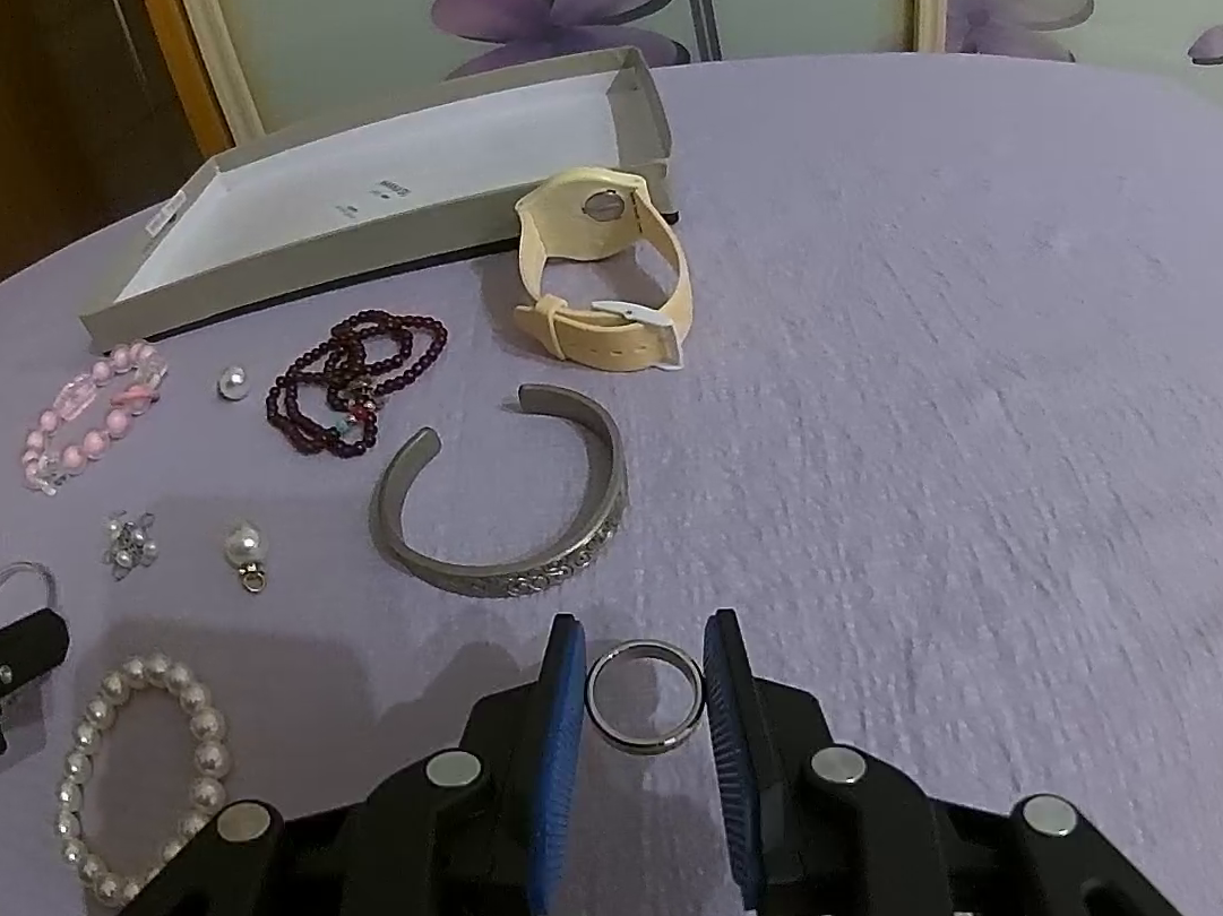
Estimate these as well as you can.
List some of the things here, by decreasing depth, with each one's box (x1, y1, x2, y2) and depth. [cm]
- white rectangular tray: [83, 49, 677, 347], 33.3 cm
- yellow wristwatch: [515, 167, 692, 372], 23.3 cm
- dark red bead bracelet: [266, 310, 448, 458], 21.5 cm
- pink bead bracelet: [21, 342, 166, 494], 21.5 cm
- pearl earring: [223, 521, 267, 594], 17.2 cm

